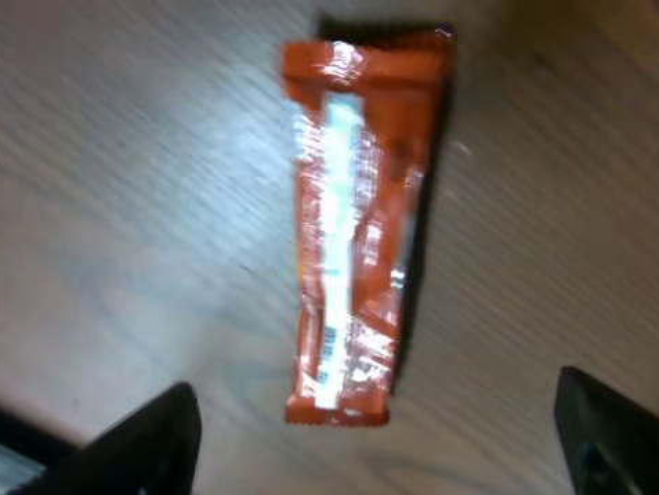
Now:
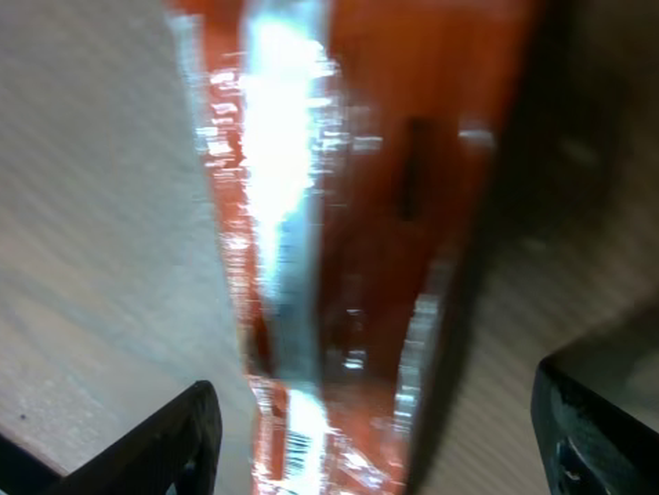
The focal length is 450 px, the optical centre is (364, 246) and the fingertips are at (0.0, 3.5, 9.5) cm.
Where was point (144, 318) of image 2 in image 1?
[207, 276]
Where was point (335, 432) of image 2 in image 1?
[354, 320]
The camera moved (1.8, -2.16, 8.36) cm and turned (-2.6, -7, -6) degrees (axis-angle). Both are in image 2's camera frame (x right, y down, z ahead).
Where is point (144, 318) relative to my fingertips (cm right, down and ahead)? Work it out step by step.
Same point in image 1: (207, 276)
Lens distortion: small
Without the rotation = (207, 276) rotated by (2.6, 7, 6) degrees = (265, 242)
Shift in x = 265 - 144 = 121 px
Pixels from centre = 265 - 364 = -99 px
Depth = (focal length * move right - pixels from centre * move ahead) / shift = (450 * 1.8 - (-99) * 8.36) / 121 = (810 - (-827.64)) / 121 = 1637.64 / 121 = 13.5 cm
Right of the camera = (x - centre x) * depth / focal length = (144 - 364) * 13.5 / 450 = -6.6 cm
Down from the camera = (y - centre y) * depth / focal length = (318 - 246) * 13.5 / 450 = 2.2 cm
From the fingertips = (right, down, depth) - fingertips = (-6.6, 2.2, 13.5) - (0.0, 3.5, 9.5) = (-6.6, -1.3, 4.0) cm
Between the fingers? no
